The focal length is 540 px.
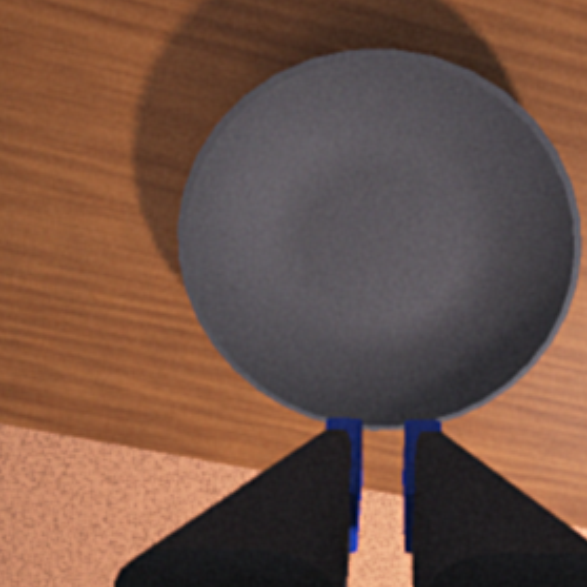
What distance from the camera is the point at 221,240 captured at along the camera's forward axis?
251 mm

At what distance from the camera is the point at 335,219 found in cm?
25.2

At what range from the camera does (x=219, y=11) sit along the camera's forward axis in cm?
23.1

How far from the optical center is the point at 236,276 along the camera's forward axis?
0.851 feet

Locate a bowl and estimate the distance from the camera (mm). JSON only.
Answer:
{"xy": [379, 238], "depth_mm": 251}

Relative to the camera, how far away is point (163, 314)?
294mm

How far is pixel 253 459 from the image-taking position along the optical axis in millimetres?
325

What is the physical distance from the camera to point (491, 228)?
0.776ft

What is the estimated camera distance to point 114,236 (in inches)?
11.06
